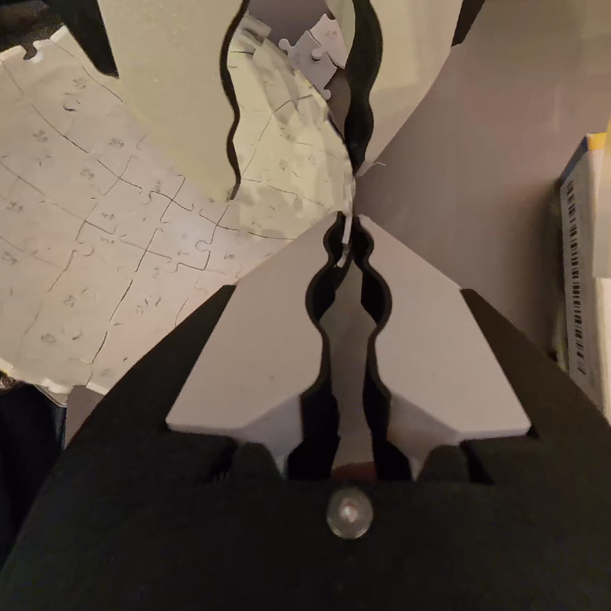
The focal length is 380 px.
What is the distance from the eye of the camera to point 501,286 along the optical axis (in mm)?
152

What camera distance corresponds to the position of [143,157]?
0.554 ft

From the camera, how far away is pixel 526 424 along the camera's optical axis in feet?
0.210

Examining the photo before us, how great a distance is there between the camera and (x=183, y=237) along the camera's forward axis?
192 millimetres

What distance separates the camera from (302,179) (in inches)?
6.77

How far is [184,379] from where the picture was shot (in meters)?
0.077

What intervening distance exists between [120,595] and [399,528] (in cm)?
3.3

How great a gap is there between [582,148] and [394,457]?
0.469 feet

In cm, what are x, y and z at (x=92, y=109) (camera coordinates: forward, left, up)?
(14.3, 7.9, 7.5)

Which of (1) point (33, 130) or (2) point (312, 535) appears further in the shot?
(1) point (33, 130)

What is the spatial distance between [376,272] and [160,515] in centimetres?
6.8

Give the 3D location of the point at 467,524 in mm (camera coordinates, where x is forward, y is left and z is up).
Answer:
(51, -21, -28)

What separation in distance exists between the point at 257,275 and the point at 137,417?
43mm

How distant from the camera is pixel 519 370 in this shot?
0.237 feet

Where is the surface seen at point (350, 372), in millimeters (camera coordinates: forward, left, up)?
(184, -23, -30)

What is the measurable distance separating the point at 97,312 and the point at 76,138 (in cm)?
6.8

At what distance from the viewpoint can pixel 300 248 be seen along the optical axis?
11.0 cm

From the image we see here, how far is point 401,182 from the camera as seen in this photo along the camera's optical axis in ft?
0.549

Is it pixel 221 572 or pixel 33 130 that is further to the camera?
pixel 33 130

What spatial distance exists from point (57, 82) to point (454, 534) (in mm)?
166
